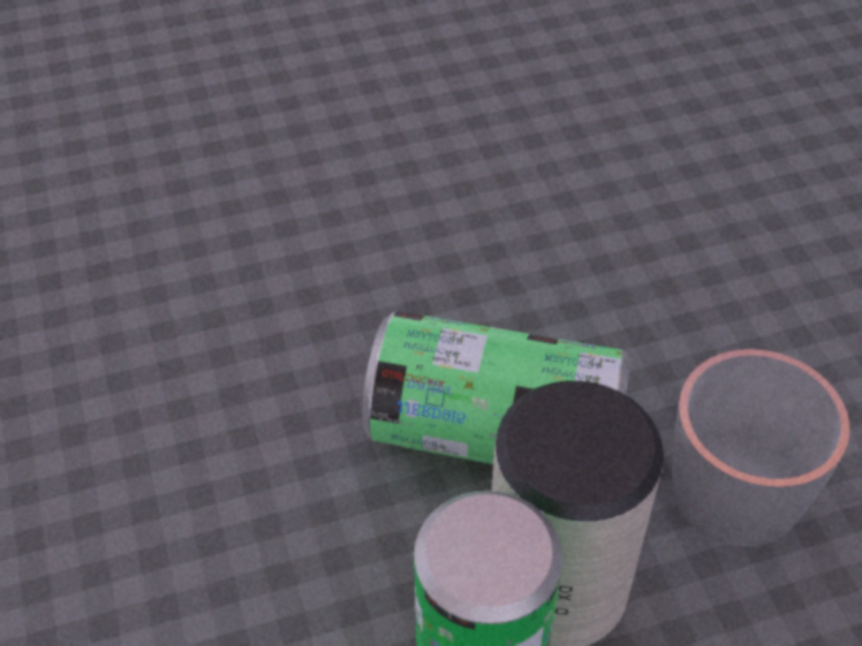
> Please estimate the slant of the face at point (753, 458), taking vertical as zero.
90°.
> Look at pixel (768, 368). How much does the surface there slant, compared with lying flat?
88°.
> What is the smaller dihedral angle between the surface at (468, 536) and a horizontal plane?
0°.
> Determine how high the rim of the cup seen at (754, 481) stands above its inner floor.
59 mm.
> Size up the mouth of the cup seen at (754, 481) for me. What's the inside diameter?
69 mm.
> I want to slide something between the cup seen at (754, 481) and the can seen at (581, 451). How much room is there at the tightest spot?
36 mm.
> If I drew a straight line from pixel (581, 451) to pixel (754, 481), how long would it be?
104 mm.
